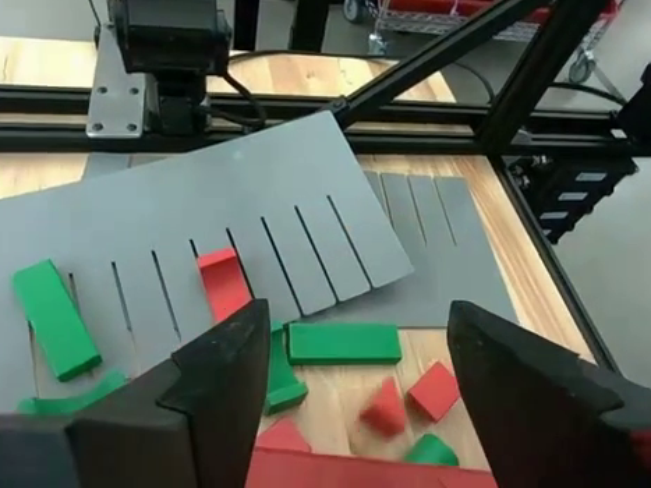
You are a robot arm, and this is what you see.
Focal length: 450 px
how wide would u say the shorter red block at [381, 416] is
Give it in inches.
Answer: 1.2
I'm wondering how far the small red block at [434, 395] is from the shorter red block at [381, 416]. Give it in inches.
Answer: 1.8
How far into the scene is the shorter red block at [381, 416], counting from the camera? Give it in inches.
Answer: 13.2
